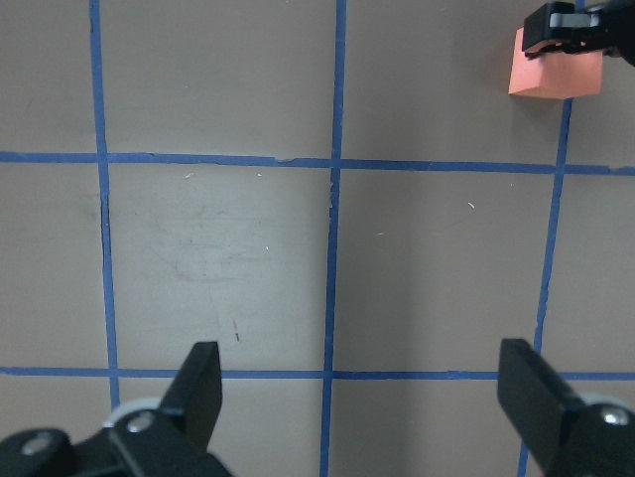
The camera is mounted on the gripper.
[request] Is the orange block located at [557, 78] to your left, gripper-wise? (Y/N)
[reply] N
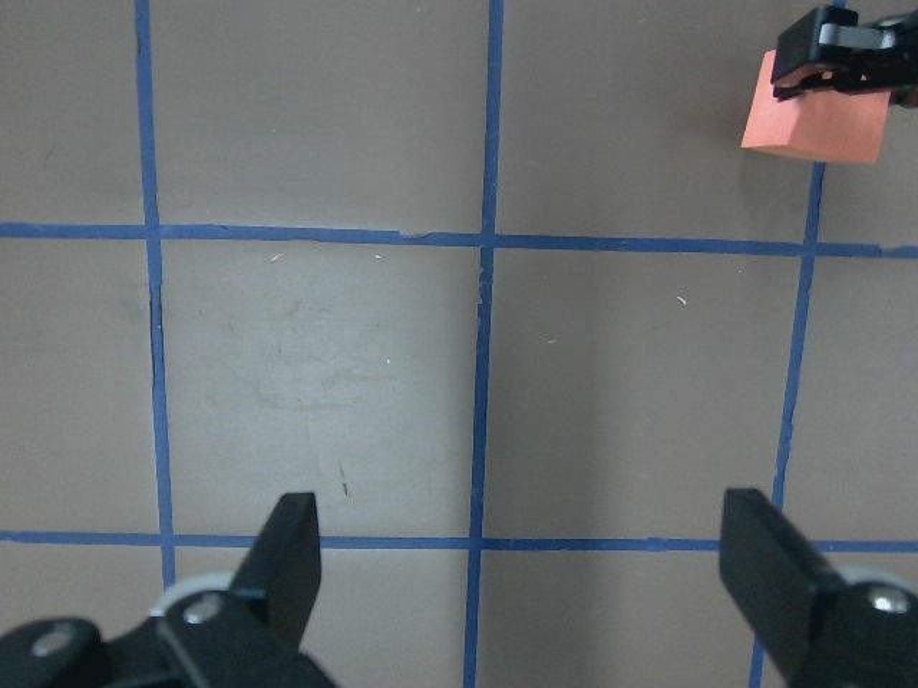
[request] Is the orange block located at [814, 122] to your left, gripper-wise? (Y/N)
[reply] N
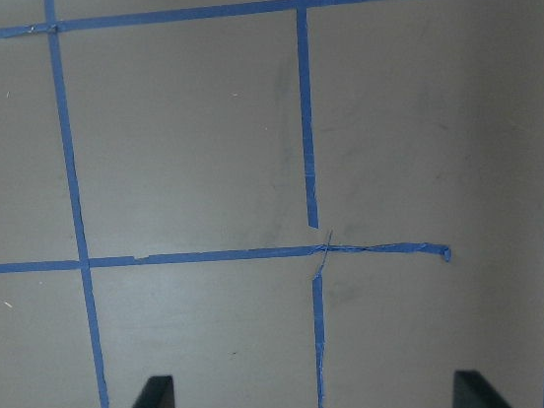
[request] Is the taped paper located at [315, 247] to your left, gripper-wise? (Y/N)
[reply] N
